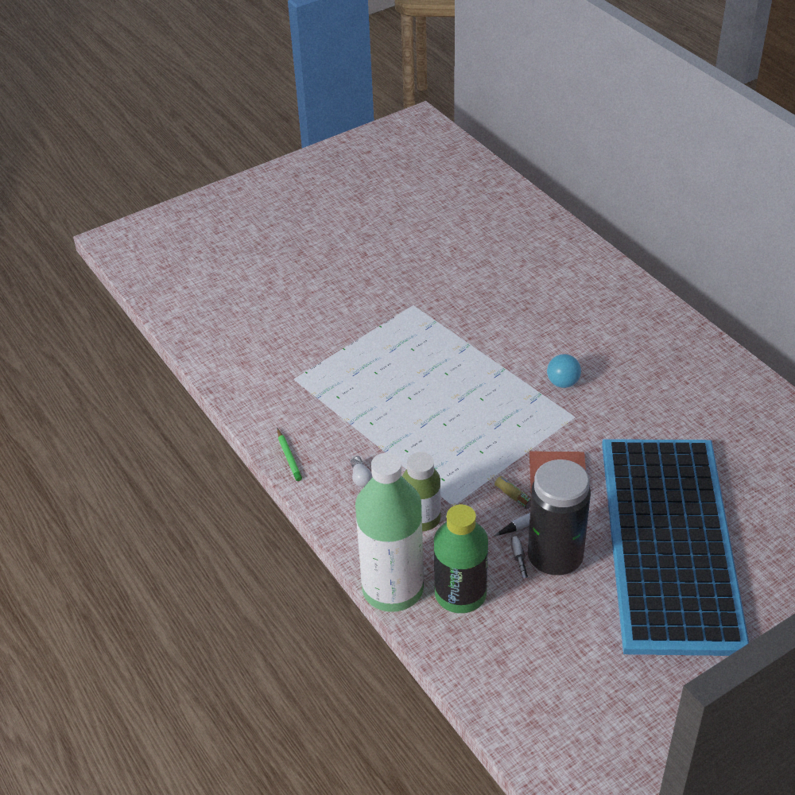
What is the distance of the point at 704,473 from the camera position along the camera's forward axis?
4.980 ft

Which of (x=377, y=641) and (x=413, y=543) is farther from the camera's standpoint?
(x=377, y=641)

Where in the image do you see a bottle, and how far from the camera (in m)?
(389,537), 1.323 m

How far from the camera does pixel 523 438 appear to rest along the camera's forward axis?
158.9cm

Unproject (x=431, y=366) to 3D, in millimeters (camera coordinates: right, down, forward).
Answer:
(44, -41, 1686)

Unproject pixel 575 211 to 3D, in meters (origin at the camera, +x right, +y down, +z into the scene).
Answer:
(0.276, -0.288, 2.021)

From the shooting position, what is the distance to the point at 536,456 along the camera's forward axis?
61.42 inches

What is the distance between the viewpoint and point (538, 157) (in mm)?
2045

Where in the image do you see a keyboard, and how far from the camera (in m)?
[672, 549], 1.439 m

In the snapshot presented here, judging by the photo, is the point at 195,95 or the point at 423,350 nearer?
the point at 423,350

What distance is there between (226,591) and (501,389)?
95.3 centimetres

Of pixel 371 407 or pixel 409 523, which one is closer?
pixel 409 523

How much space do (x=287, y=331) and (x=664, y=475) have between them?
542mm

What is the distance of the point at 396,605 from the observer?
1.404 m

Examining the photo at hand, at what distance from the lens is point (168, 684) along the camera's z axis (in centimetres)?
226.7

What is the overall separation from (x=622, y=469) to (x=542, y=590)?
0.192 meters

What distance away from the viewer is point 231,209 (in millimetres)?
1942

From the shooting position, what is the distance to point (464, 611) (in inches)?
55.33

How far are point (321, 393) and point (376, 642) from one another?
31.36 inches
